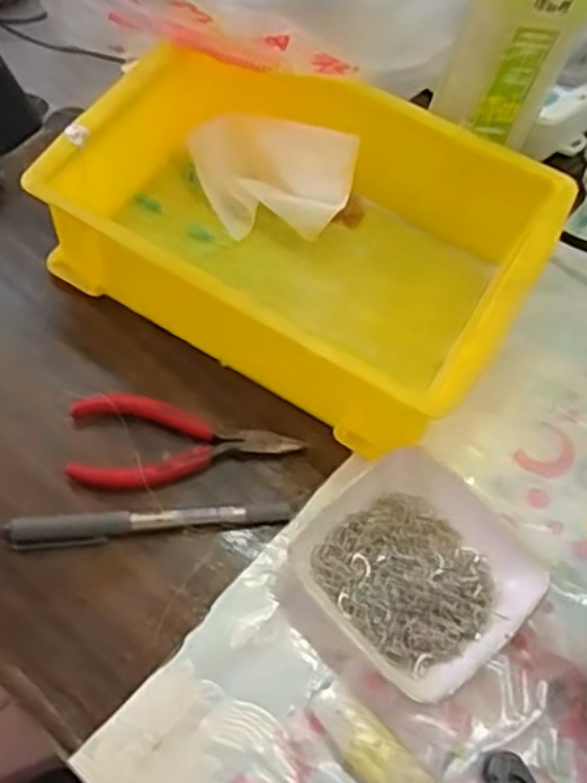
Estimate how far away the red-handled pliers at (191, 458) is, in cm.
40.4
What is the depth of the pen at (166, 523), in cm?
38.0
